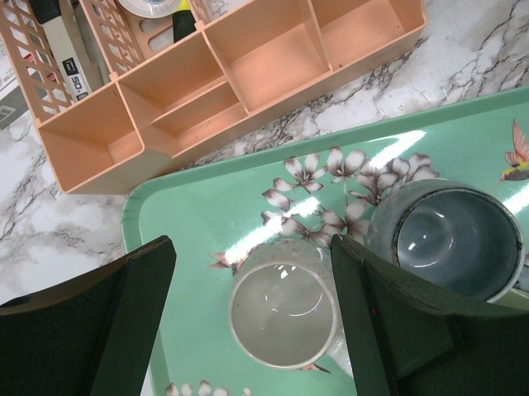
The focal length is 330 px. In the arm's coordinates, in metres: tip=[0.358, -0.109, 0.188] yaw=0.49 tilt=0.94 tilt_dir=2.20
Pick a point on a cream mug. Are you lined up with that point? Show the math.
Cream mug: pixel (285, 318)
Where the gripper would land if lowered straight down: (291, 230)
Gap right in the image ≈ -0.006 m
Gap up in the image ≈ -0.082 m
Image right, in the arm's axes = (cos(yaw), sin(yaw)) = (cos(0.49), sin(0.49)) = (0.882, 0.471)
Image up, in the arm's axes = (-sin(yaw), cos(yaw)) = (-0.471, 0.882)
Move = gap right · image right + gap up · image up = -0.006 · (0.882, 0.471) + (-0.082) · (-0.471, 0.882) = (0.033, -0.075) m
Target = tip + move = (0.358, -0.109) + (0.033, -0.075) = (0.391, -0.184) m
Length of the move = √(0.033² + (-0.075)²) = 0.082 m
Lined up (within 0.02 m)? 0.082 ≥ 0.02, so no
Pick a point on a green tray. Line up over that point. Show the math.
Green tray: pixel (219, 209)
Where the gripper would land if lowered straight down: (291, 230)
Gap right in the image ≈ -0.073 m
Gap up in the image ≈ 0.021 m
Image right, in the arm's axes = (cos(yaw), sin(yaw)) = (cos(0.49), sin(0.49)) = (0.882, 0.471)
Image up, in the arm's axes = (-sin(yaw), cos(yaw)) = (-0.471, 0.882)
Move = gap right · image right + gap up · image up = -0.073 · (0.882, 0.471) + 0.021 · (-0.471, 0.882) = (-0.074, -0.016) m
Target = tip + move = (0.358, -0.109) + (-0.074, -0.016) = (0.284, -0.125) m
Length of the move = √((-0.074)² + (-0.016)²) = 0.076 m
Lined up before the move (within 0.02 m)? 0.076 ≥ 0.02, so no
